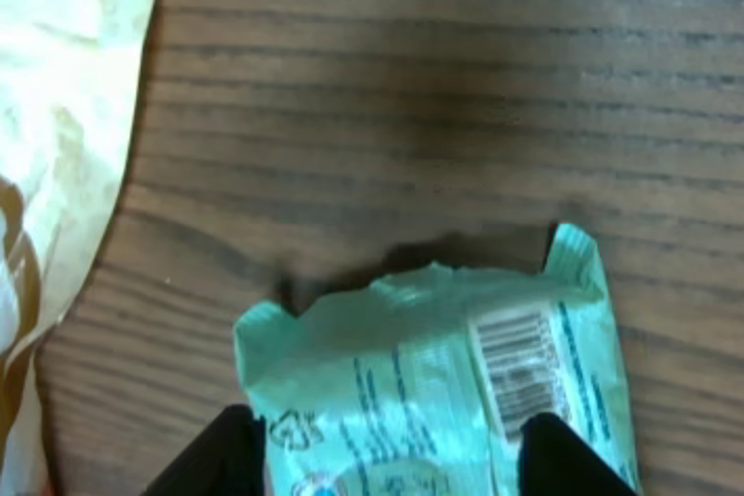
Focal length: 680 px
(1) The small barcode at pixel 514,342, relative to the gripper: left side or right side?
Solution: Right.
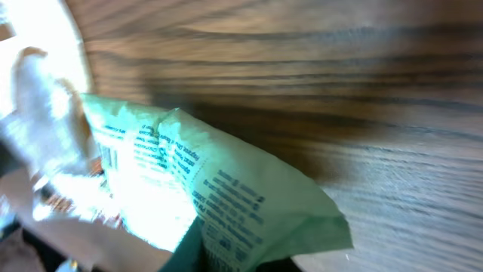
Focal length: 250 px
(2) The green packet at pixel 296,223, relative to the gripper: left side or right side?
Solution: Right.
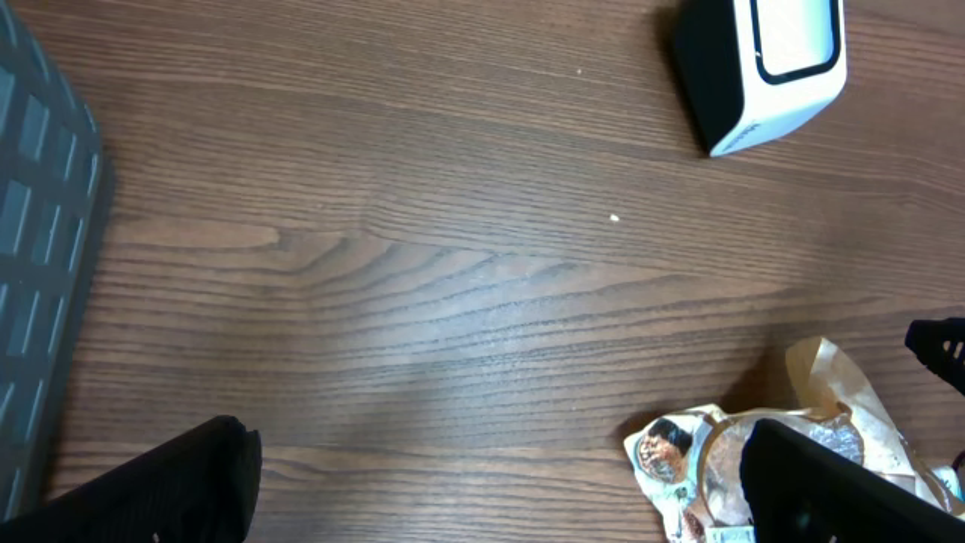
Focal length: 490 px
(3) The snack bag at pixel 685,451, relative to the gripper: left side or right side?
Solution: Right.
